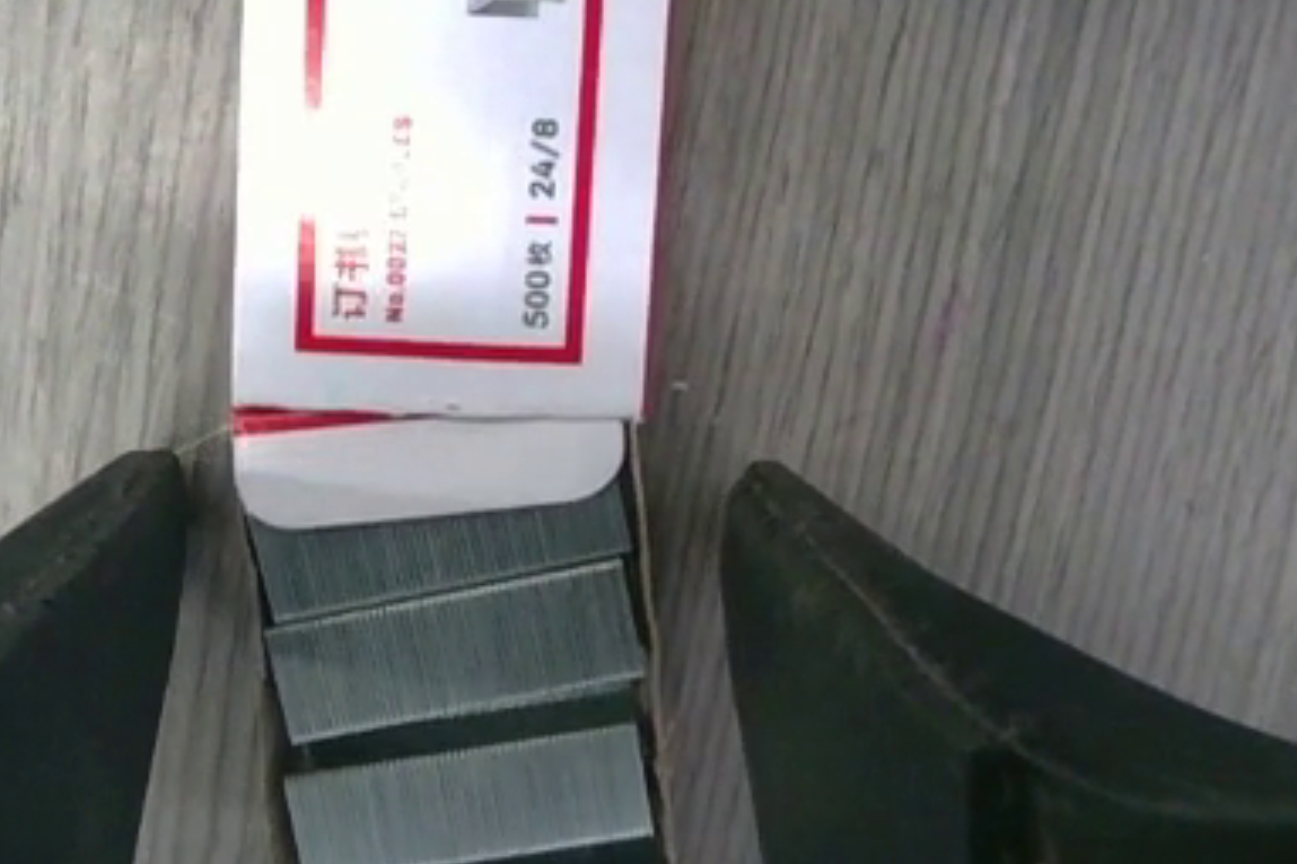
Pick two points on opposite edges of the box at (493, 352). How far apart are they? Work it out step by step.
Actual size ≈ 3.9 cm
Edges: (235, 352), (648, 352)
Apparent size = 648 − 235 = 413 px
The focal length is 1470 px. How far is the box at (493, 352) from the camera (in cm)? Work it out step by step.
Distance = focal length × actual size ÷ apparent size = 1470 × 3.9 ÷ 413 = 13.9 cm
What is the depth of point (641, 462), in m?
0.151
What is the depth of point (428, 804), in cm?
14.6
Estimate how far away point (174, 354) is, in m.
0.150
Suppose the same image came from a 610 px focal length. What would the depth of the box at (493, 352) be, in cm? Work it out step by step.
Distance = focal length × actual size ÷ apparent size = 610 × 3.9 ÷ 413 = 5.8 cm
